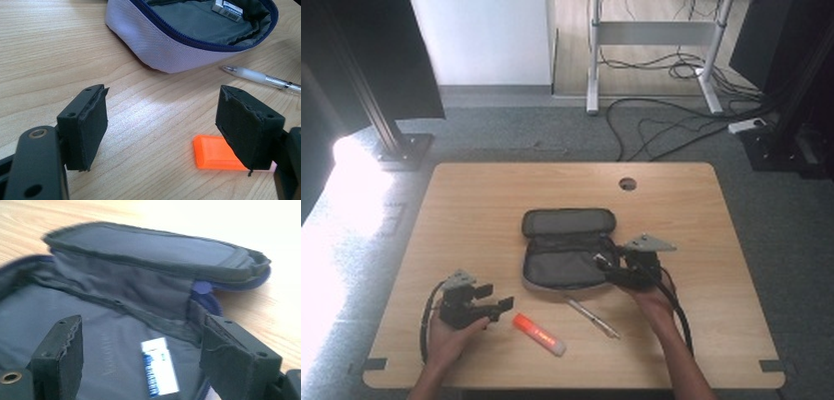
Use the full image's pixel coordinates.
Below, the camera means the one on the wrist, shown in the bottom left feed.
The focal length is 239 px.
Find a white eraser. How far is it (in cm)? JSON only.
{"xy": [159, 369], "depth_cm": 15.5}
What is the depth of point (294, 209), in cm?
28.9
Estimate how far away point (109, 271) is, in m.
0.220
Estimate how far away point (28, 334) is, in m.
0.206
